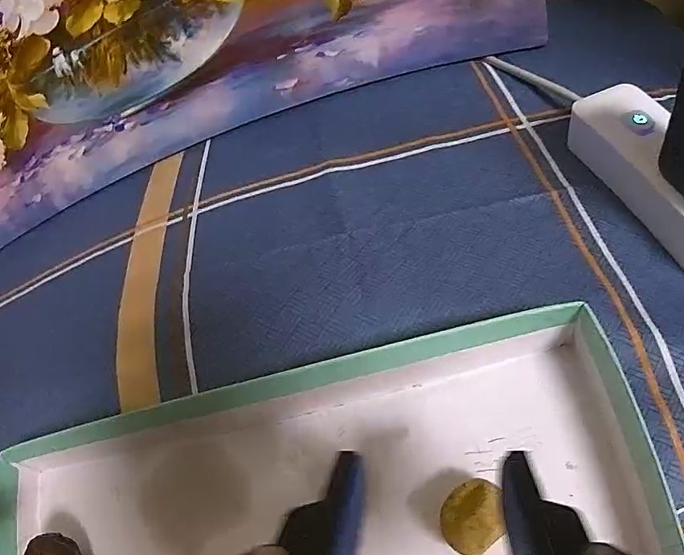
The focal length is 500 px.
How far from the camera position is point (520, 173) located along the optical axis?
243 millimetres

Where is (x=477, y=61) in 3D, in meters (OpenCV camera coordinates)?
(0.088, -0.154, 0.313)

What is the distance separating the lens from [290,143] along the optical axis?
0.998 feet

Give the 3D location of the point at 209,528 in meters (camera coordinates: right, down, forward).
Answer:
(-0.059, 0.102, 0.181)

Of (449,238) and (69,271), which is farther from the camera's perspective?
(69,271)

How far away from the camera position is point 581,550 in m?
0.064

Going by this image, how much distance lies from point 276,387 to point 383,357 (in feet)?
0.143

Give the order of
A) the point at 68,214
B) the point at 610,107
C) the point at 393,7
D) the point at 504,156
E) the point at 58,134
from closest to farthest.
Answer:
the point at 610,107, the point at 504,156, the point at 393,7, the point at 58,134, the point at 68,214

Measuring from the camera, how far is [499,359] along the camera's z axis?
185 millimetres

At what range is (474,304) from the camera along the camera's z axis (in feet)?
0.671

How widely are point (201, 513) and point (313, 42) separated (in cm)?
27.8

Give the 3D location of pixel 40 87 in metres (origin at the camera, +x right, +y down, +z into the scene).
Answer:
(-0.220, -0.140, 0.287)

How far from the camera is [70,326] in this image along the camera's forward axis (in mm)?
269

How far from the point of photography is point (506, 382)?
0.182 metres

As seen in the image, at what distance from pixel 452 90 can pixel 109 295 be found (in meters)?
0.245

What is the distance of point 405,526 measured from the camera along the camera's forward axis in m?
0.162

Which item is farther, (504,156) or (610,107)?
(504,156)

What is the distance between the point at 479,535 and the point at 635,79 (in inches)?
11.78

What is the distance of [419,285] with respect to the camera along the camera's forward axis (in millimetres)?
217

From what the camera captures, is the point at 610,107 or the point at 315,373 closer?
the point at 315,373

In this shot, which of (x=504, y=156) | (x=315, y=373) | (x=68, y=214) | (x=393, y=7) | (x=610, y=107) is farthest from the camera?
(x=68, y=214)

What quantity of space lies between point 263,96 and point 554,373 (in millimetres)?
256
